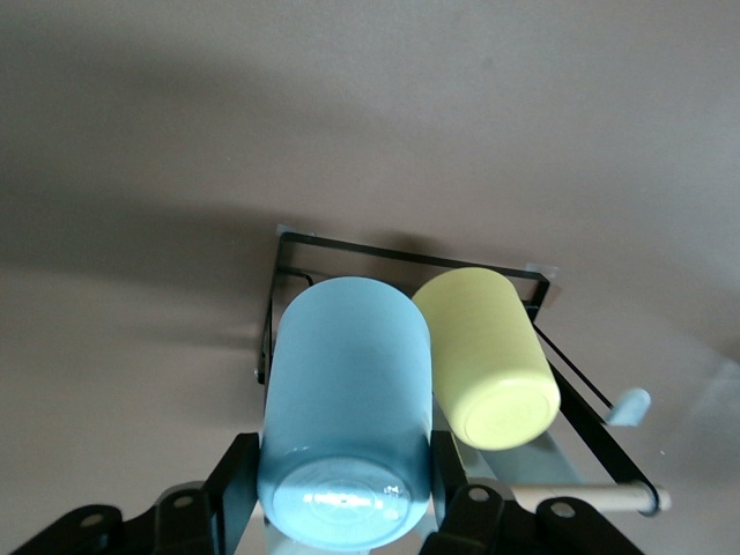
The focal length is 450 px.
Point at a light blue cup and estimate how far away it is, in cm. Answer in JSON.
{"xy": [342, 480], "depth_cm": 12.9}
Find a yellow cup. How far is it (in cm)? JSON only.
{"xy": [497, 392], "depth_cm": 21.9}
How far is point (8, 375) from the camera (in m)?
0.331
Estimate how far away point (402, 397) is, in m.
0.147
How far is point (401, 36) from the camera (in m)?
0.281
